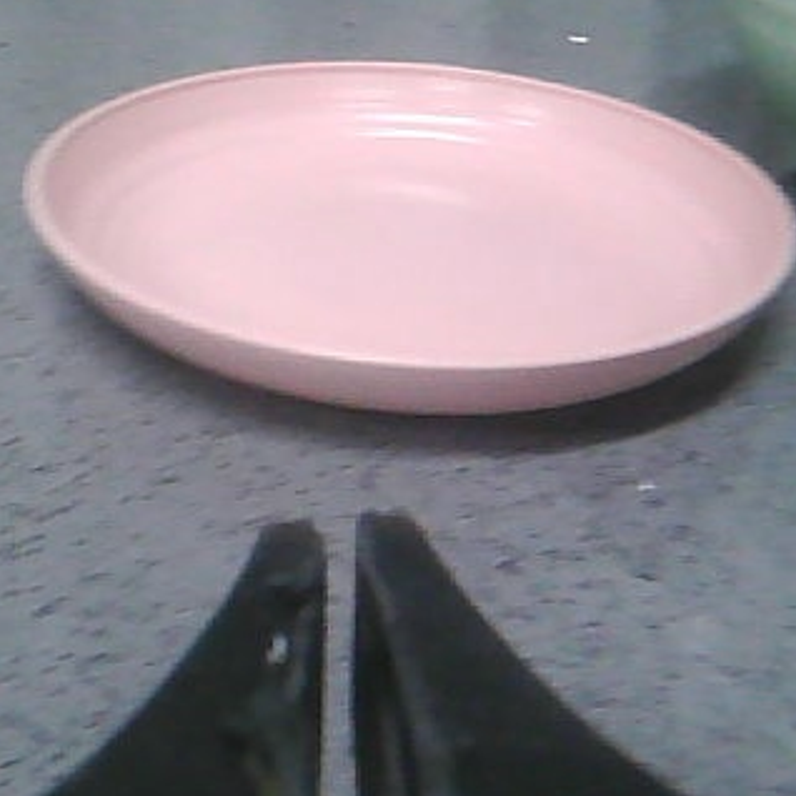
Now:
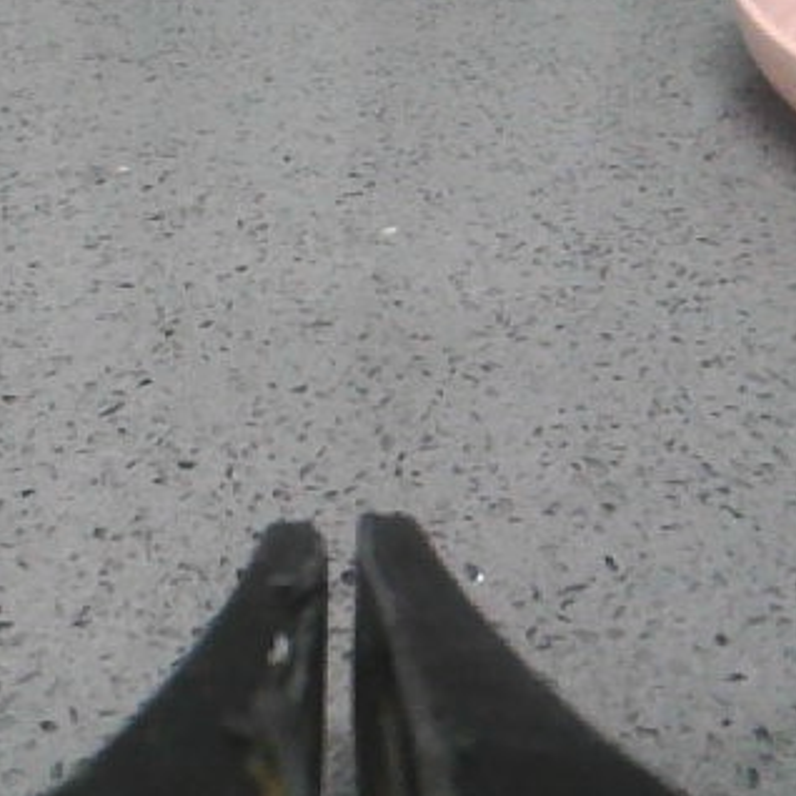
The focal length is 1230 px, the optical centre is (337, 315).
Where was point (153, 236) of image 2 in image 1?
out of view
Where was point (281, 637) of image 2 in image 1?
on the gripper
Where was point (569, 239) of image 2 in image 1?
out of view
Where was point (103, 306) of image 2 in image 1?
out of view
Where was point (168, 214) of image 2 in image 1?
out of view
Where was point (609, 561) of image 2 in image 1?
out of view
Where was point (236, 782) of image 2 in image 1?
on the gripper
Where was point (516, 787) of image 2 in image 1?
on the gripper
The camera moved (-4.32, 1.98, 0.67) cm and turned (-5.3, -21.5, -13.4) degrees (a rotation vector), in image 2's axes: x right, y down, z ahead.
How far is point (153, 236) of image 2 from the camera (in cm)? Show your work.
Same point in image 1: out of view, so can't triangulate
Estimated depth ≈ 25.2 cm
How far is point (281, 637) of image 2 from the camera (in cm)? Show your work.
Same point in image 1: it moves with the camera, so can't triangulate
Estimated depth ≈ 8.8 cm
